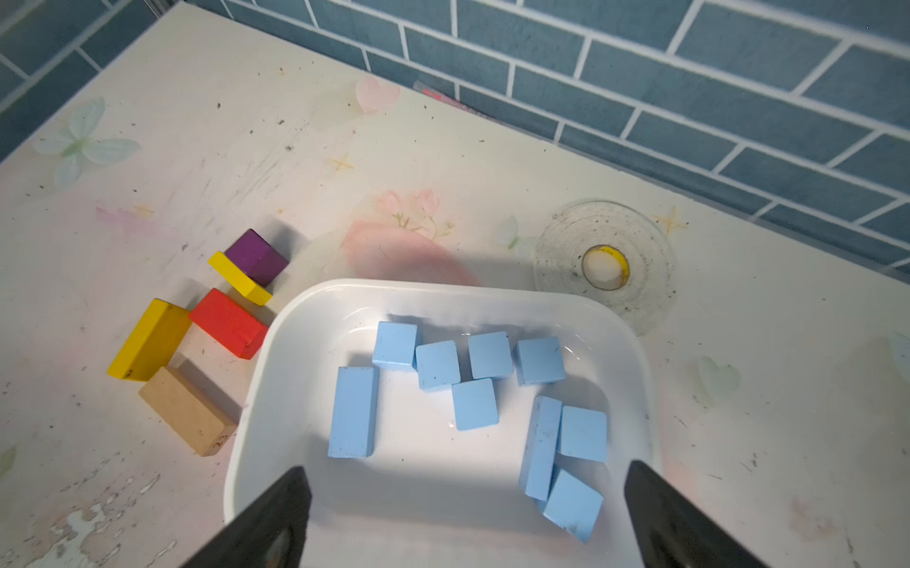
Along the image's vertical axis, the blue brick at pixel (797, 131) is displaced from the blue cube at pixel (358, 379) in this direction: up.
Vertical direction in the photo, the yellow rectangular brick at pixel (162, 326) to the tray at pixel (424, 503): down.
Horizontally in the image, the yellow rectangular brick at pixel (162, 326) is, relative to the blue cube at pixel (358, 379), to the left.
To sit at the horizontal centre of the frame, the blue brick at pixel (797, 131) should move left.
To place the tray at pixel (424, 503) at the blue brick at pixel (797, 131), the robot would have to move it horizontally to the right in the image.
